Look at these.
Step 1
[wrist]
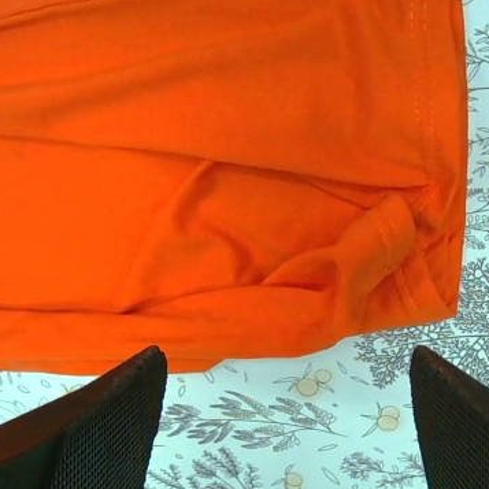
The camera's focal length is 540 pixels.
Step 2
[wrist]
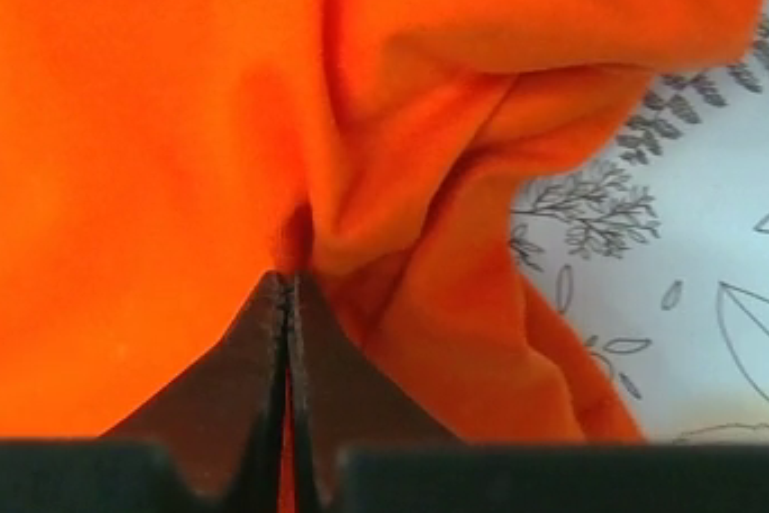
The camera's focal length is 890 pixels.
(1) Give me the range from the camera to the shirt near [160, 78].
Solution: 0.156 m
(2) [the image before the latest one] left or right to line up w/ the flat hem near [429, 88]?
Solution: right
